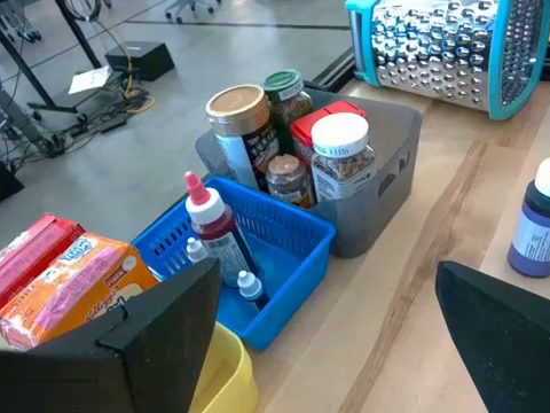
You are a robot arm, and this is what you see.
please estimate depth for point <450, 314>
Answer:
9.5 cm
Work out whether point <470, 280> or point <347, 161> is the more distant one.
Answer:
Point <347, 161>
How far back is point <7, 127> relative to point <118, 186>, as seen by the camera?
Answer:
44.1 cm
Say which is more distant from the camera: point <56, 174> or point <235, 351>.
Answer:
Point <56, 174>
